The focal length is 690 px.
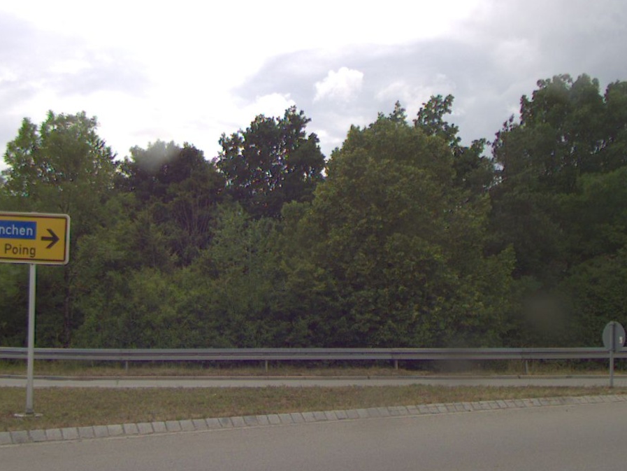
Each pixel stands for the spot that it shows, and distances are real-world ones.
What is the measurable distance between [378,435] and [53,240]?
16.0 feet

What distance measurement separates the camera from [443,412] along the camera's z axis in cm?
1022

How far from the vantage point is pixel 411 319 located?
21.9 meters

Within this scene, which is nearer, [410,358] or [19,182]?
[410,358]

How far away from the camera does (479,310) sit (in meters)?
22.5

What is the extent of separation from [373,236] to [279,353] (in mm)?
7243

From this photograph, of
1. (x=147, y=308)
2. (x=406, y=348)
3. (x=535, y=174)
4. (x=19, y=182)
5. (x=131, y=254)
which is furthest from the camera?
(x=535, y=174)

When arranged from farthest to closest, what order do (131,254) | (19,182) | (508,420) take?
(131,254) → (19,182) → (508,420)

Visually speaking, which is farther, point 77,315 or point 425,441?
point 77,315

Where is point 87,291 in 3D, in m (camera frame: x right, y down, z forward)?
(-8.15, 1.90, 24.01)

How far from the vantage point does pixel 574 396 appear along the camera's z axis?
12.4 m

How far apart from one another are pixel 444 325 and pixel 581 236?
47.0ft

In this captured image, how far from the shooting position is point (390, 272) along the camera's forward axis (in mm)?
22425

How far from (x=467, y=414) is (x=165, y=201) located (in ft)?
115

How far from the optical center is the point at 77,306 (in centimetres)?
2405

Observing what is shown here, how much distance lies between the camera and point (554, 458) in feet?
24.2

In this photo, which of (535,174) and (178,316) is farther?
(535,174)

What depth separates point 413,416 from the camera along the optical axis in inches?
386

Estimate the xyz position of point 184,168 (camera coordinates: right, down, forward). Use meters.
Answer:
(-8.86, -4.39, 46.68)

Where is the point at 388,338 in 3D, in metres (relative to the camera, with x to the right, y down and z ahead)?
(2.27, 3.07, 21.54)

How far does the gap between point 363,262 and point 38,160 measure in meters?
12.0

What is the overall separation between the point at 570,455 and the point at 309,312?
46.4 ft

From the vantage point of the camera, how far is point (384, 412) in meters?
10.0
